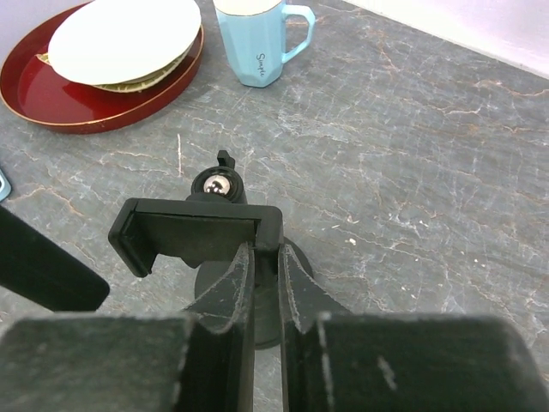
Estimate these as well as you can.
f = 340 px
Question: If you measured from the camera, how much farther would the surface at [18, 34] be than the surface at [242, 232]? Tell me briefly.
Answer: Depth difference is 433 mm.

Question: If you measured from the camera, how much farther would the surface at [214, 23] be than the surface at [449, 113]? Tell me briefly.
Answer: Depth difference is 135 mm.

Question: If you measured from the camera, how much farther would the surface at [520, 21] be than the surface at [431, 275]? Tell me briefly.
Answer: Depth difference is 125 mm.

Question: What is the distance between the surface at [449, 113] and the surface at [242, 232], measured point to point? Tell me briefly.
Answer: Somewhere around 375 mm.

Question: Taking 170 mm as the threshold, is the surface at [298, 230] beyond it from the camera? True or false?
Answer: True

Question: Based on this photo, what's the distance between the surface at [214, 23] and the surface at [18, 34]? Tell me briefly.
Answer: I'd say 351 mm.

